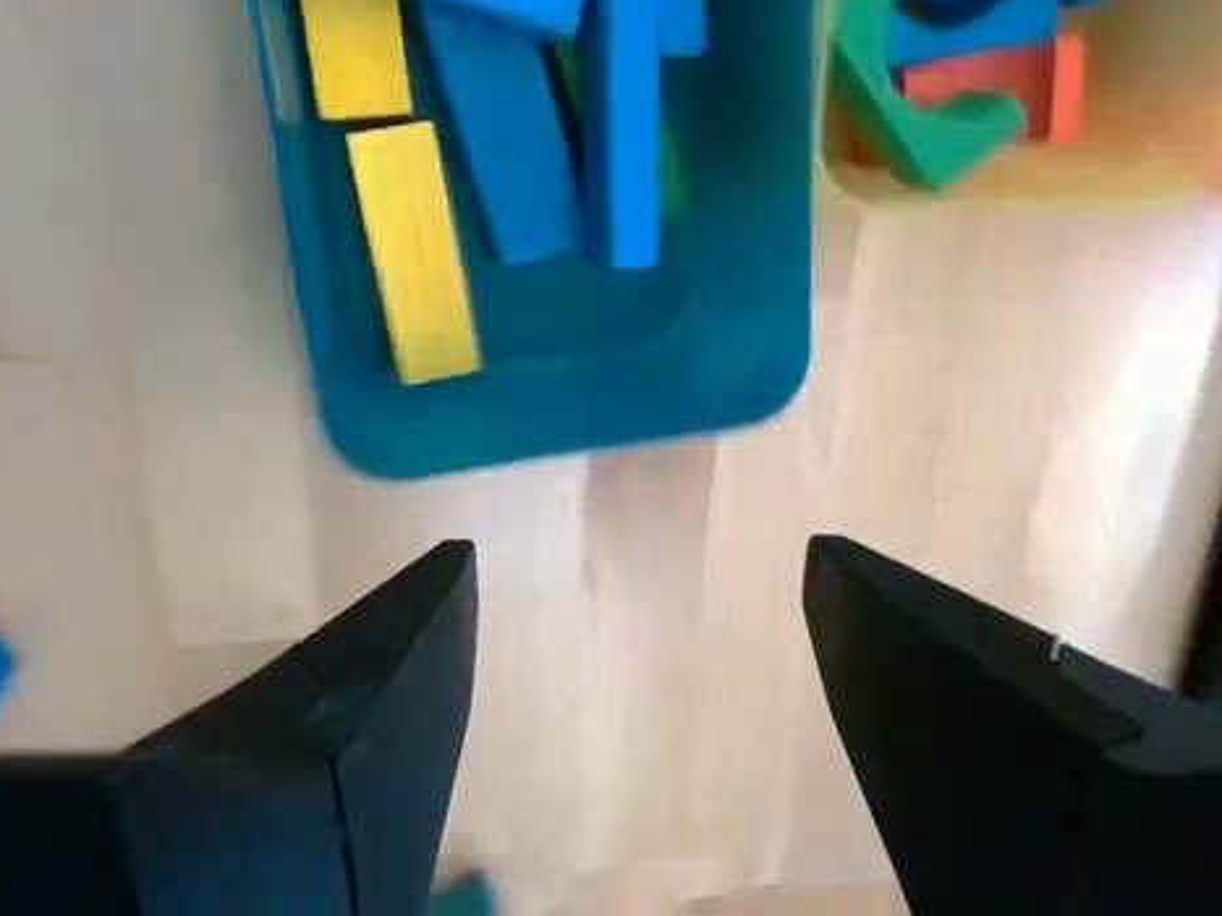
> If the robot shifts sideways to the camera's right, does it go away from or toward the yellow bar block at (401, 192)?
away from
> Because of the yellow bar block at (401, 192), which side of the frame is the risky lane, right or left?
left
